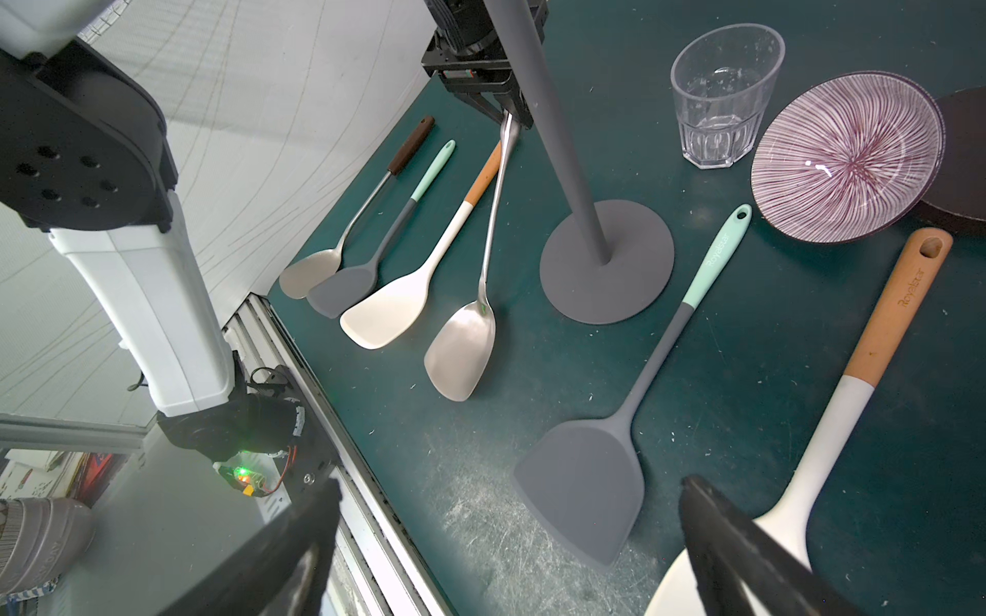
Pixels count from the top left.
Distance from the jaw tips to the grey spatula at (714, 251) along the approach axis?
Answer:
245 millimeters
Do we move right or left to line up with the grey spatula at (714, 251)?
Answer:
right
